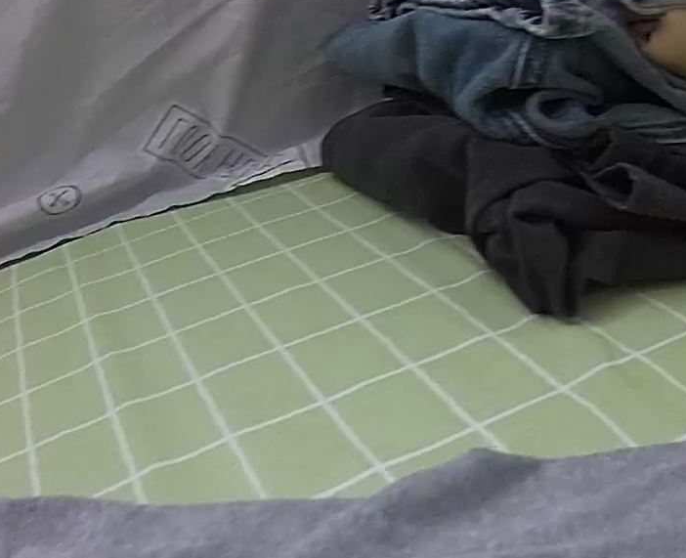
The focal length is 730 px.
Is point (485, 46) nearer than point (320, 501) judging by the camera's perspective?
No

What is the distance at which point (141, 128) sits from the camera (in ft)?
1.608

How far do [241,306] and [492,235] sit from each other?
123 mm

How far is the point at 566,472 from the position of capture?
21.5 centimetres

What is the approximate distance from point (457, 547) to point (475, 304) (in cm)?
14.4

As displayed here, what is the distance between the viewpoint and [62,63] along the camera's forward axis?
452 mm

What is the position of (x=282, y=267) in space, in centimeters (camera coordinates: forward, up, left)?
(38.2, 0.7, 3.1)

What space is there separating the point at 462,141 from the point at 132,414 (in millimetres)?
189

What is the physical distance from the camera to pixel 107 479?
249mm

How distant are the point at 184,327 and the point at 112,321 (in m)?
0.046

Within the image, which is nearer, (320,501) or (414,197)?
(320,501)

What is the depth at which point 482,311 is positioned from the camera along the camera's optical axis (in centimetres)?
31.4

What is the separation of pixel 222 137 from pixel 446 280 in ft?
0.766

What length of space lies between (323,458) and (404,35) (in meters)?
0.236

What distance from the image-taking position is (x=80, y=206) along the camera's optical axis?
48.2cm

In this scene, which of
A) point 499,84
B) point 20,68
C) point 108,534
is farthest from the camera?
point 20,68

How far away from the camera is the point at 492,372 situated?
10.73 inches

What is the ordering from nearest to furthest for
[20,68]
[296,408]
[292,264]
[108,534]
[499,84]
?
1. [108,534]
2. [296,408]
3. [499,84]
4. [292,264]
5. [20,68]

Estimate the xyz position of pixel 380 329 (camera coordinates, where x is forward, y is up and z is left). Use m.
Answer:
(0.312, -0.022, -0.016)

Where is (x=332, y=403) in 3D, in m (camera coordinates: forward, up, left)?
(0.270, -0.046, 0.004)

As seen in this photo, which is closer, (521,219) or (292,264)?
(521,219)

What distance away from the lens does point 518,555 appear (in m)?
0.182

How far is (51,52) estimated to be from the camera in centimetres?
44.6
